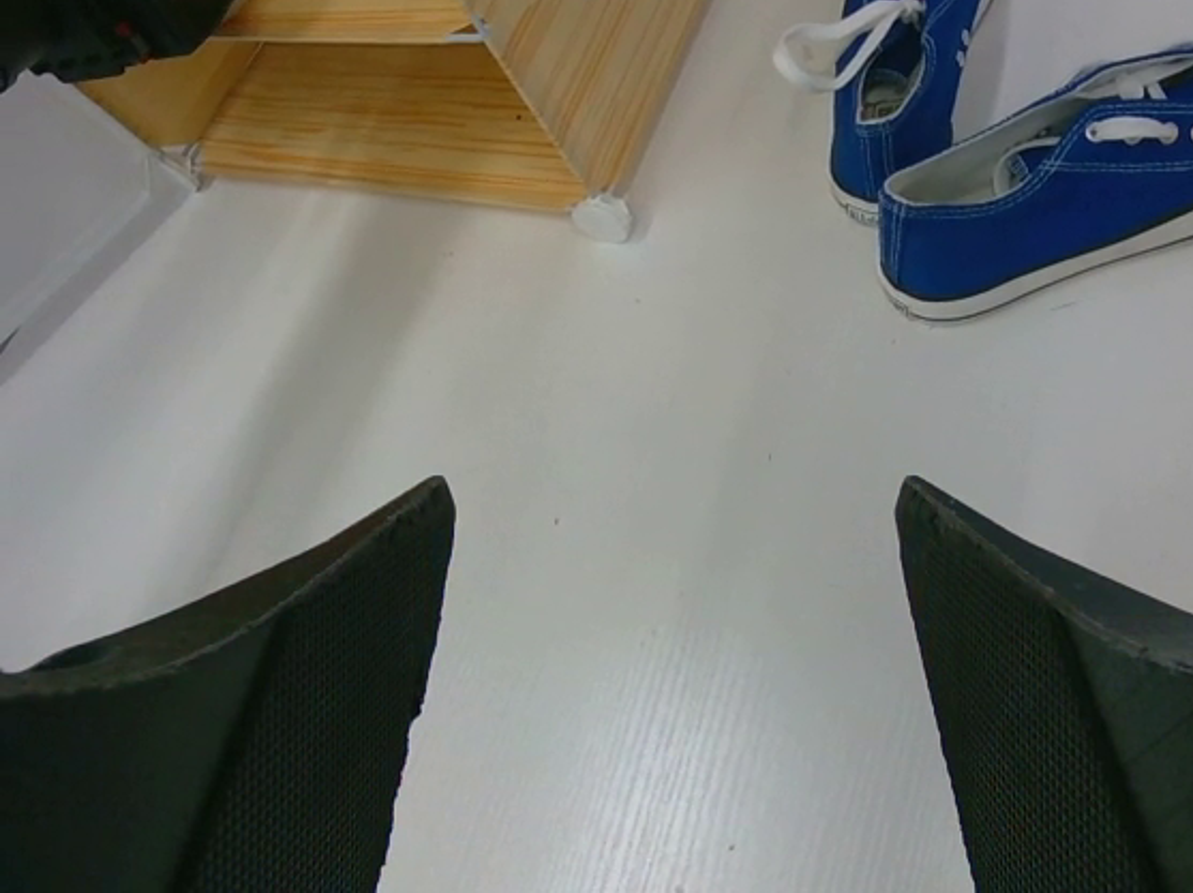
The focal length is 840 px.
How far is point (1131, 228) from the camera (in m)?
0.398
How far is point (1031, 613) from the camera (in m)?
0.091
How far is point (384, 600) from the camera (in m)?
0.113
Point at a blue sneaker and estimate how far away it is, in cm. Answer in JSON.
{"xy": [1179, 144], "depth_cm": 38.4}
